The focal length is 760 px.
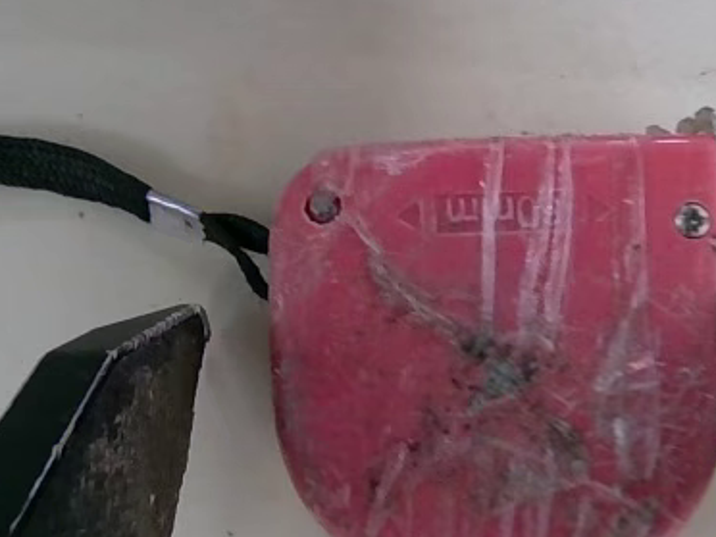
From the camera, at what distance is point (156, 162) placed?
0.346 feet

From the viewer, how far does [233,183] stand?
0.11 metres

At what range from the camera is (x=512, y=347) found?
0.286ft

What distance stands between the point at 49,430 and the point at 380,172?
4.6cm

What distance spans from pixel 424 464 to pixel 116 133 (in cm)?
6.2

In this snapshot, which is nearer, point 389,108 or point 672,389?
point 672,389

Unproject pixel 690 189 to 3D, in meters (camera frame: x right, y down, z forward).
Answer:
(0.040, -0.010, 0.088)

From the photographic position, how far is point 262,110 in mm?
106

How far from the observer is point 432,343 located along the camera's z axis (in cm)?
8.8

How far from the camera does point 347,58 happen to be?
0.350 ft

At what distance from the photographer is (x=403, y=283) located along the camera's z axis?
8.9 cm

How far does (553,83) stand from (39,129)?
0.07 m

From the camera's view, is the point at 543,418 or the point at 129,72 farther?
the point at 129,72

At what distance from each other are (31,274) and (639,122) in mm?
87

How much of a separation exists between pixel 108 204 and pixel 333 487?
50 mm

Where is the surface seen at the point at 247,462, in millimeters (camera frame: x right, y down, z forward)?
(-15, 26, 101)

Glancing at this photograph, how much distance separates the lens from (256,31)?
0.11 metres

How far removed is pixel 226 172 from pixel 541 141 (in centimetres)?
4.3

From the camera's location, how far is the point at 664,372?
3.38 inches

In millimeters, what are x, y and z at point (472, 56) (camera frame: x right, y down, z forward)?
(16, -30, 106)
